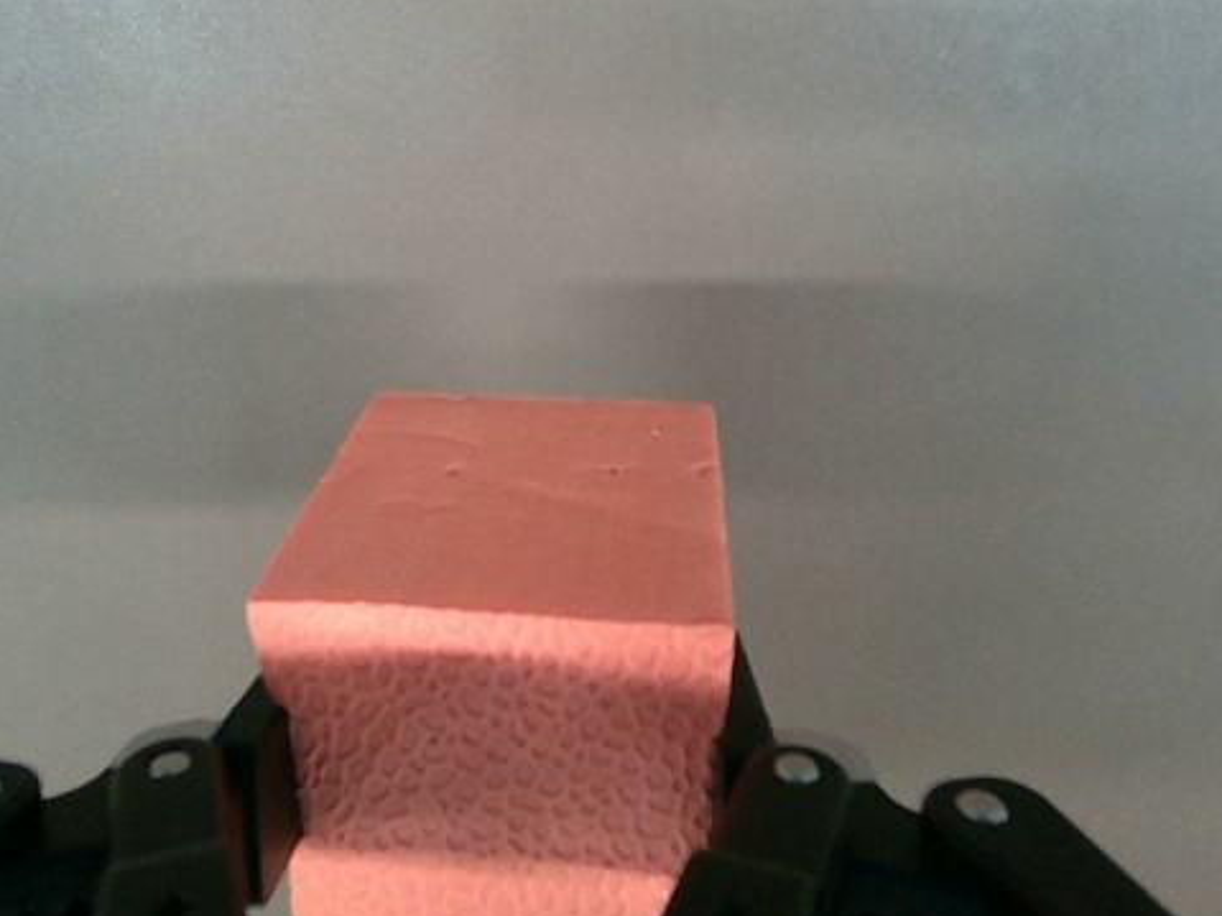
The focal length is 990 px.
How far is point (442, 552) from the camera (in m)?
0.13
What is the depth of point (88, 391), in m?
0.29
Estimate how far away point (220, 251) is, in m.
0.28
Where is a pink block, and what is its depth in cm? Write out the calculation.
Location: (493, 611)
Endpoints: (261, 663), (730, 663)
Size in pixels = 730 - 261 = 469 px
Actual size ≈ 6.1 cm
Distance from the camera = focal length · actual size / size in pixels = 990 · 6.1 / 469 = 12.9 cm
